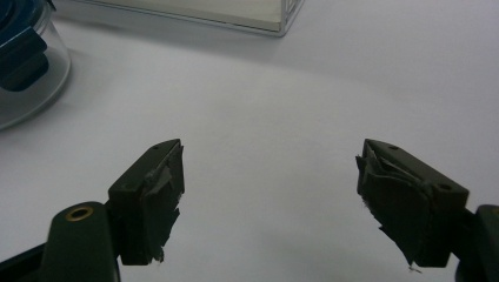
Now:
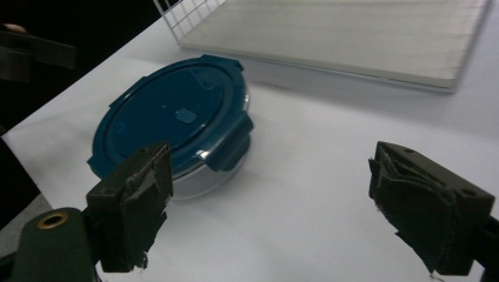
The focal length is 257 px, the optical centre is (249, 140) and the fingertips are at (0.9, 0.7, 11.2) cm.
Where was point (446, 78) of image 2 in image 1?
[276, 21]
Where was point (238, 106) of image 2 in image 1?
[23, 19]
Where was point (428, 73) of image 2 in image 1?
[262, 17]
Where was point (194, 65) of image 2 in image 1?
out of view
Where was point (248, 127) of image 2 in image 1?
[41, 47]
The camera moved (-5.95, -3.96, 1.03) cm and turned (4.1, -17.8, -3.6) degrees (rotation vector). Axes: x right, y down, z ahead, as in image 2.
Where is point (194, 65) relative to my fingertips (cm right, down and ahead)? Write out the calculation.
Match in image 1: out of view, so can't triangulate
Depth by eye ~ 25.8 cm
Right of the camera = (x - centre x) * depth / focal length = (194 - 249) * 25.8 / 257 = -5.5 cm
Down from the camera = (y - centre y) * depth / focal length = (65 - 140) * 25.8 / 257 = -7.5 cm
From the fingertips = (right, down, depth) - fingertips = (-5.5, -7.5, 25.8) - (0.9, 0.7, 11.2) = (-6.4, -8.2, 14.6) cm
Is that point where the fingertips would close? no
